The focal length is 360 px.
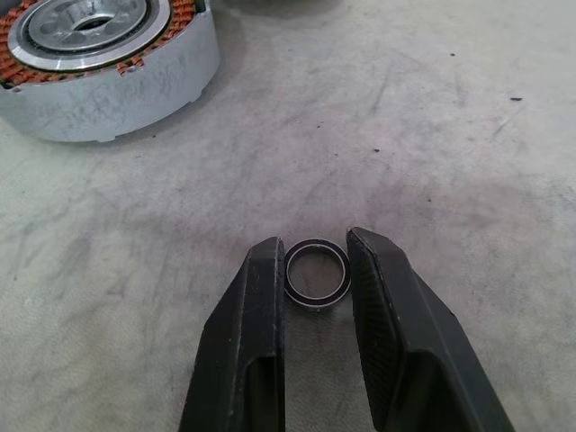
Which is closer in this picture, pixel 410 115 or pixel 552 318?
pixel 552 318

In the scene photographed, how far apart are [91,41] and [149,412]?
0.125 meters

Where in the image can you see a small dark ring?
[317,303]

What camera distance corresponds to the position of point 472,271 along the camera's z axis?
0.105 metres

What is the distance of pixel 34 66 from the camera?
12.5 cm

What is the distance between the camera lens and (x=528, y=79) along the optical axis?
14.8 centimetres

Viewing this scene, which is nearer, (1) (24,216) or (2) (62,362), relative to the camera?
(2) (62,362)

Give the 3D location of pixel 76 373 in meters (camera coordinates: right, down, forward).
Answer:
(-0.054, 0.042, 0.094)

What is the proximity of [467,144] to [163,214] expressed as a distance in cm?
11.1

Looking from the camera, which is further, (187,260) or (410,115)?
(410,115)

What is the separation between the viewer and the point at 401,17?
0.570ft

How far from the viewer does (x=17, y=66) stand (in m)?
0.126

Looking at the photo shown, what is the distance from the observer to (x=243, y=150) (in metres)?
0.132

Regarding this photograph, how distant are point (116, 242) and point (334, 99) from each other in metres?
0.098

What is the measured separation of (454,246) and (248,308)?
0.073 m

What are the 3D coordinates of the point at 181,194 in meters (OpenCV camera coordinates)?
(-0.035, -0.007, 0.123)

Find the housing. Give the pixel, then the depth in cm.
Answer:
(100, 55), 12.5 cm

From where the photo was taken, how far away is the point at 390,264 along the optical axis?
75 millimetres

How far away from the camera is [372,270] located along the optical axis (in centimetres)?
7.5
